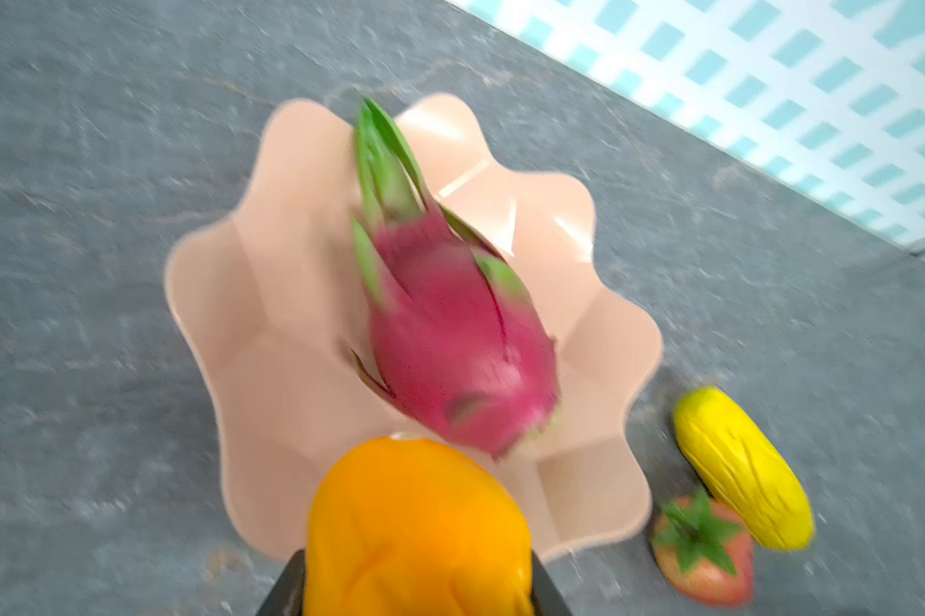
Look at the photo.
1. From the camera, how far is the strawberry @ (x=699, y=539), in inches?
Approximately 9.9 inches.
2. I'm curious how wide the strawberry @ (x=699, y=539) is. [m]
Best guess: 0.052 meters.
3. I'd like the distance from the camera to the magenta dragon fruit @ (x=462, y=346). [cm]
18.6 centimeters from the camera.
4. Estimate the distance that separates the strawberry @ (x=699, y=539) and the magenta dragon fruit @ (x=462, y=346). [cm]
Estimated: 19.5 centimeters.
